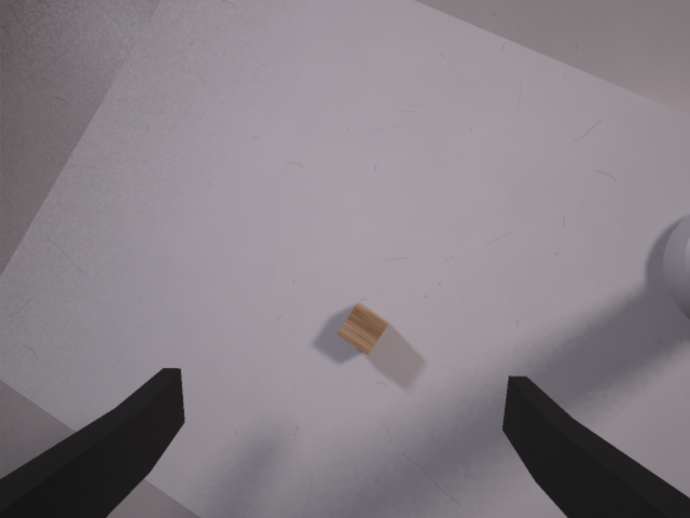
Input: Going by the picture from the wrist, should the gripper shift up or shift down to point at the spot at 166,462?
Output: Down
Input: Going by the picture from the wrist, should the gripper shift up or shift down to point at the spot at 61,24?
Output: Up
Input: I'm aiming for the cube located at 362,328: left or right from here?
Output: Right
